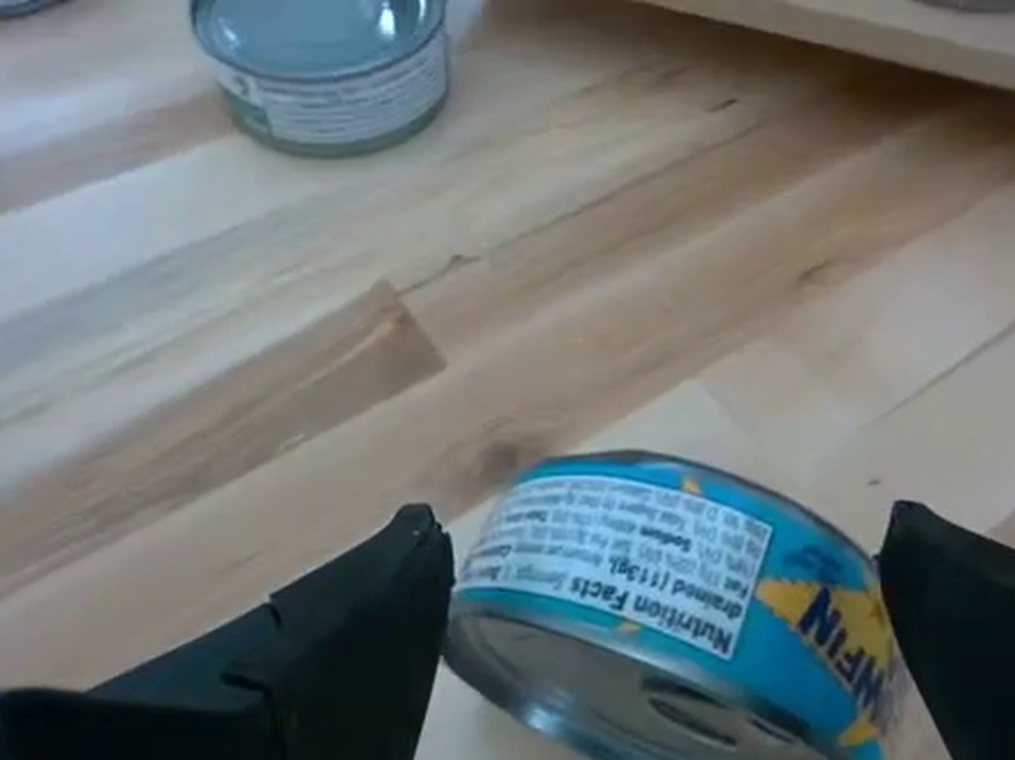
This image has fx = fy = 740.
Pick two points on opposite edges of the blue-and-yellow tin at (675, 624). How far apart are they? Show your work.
Physical size: about 7.0 cm
Edge pixels: (474, 544), (890, 710)
Size in the image = sqrt((890 - 474)^2 + (710 - 544)^2) = 448 px
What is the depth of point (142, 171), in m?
0.25
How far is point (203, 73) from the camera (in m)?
0.28
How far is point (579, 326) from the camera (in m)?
0.23
